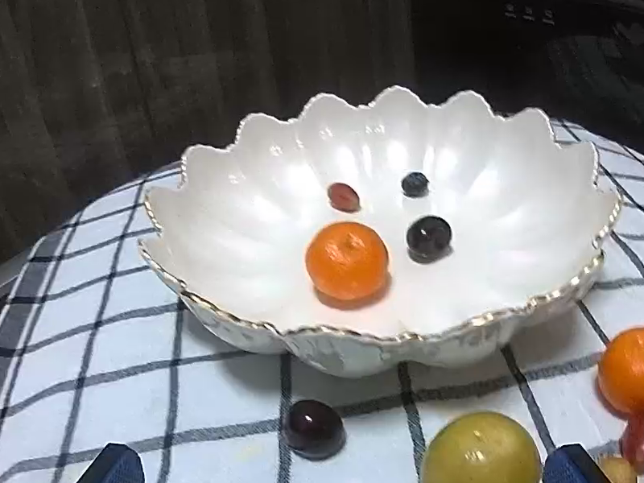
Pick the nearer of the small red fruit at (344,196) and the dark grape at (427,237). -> The dark grape
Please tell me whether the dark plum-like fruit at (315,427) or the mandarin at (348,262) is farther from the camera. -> The mandarin
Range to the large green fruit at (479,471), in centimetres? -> Roughly 16.4 centimetres
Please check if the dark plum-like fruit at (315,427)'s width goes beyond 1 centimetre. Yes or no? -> Yes
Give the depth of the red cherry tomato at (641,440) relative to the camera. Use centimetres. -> Roughly 18.6 centimetres
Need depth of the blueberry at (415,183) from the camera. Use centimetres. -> Roughly 36.2 centimetres
